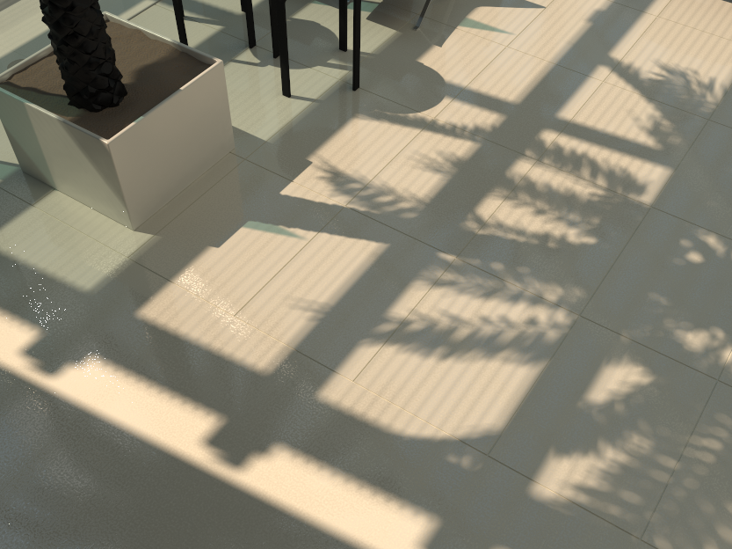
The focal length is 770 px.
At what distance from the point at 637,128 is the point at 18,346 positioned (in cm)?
438

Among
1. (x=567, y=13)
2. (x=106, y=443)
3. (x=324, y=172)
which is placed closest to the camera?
(x=106, y=443)

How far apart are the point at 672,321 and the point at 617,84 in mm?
2342

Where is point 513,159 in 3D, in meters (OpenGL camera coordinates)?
(1.01, 0.77, -5.44)

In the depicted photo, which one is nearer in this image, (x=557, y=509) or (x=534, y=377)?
(x=557, y=509)

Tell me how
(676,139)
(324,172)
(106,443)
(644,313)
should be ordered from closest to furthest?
(106,443) → (644,313) → (324,172) → (676,139)

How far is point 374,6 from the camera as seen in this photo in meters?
6.78

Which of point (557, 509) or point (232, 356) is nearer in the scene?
point (557, 509)

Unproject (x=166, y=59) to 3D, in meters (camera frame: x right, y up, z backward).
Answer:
(-1.25, 1.32, -5.04)

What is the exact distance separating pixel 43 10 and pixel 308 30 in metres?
2.60

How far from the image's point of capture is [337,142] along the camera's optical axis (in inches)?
217

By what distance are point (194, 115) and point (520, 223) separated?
2.15m

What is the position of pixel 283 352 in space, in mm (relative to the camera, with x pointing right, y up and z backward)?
(-457, -430, -4224)

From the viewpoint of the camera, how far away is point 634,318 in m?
4.46

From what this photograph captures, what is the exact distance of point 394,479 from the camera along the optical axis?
12.1 ft

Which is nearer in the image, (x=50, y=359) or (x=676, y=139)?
(x=50, y=359)

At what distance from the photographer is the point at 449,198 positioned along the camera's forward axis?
5.14m

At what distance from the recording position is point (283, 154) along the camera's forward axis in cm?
542

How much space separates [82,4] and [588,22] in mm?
4151

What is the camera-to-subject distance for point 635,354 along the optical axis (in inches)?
168

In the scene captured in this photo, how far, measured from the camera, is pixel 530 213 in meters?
5.06

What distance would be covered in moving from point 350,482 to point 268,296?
131 centimetres

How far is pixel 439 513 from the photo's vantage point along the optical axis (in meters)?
3.56
